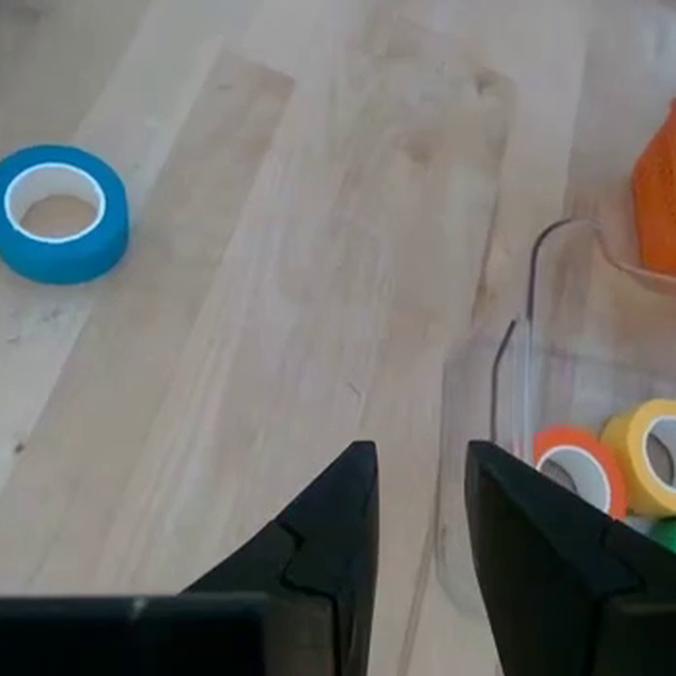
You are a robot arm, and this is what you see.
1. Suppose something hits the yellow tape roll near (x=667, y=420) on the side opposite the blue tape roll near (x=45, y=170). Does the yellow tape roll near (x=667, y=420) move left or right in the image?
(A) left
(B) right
A
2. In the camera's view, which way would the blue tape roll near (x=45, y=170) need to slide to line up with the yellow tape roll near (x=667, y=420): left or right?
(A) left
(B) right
B
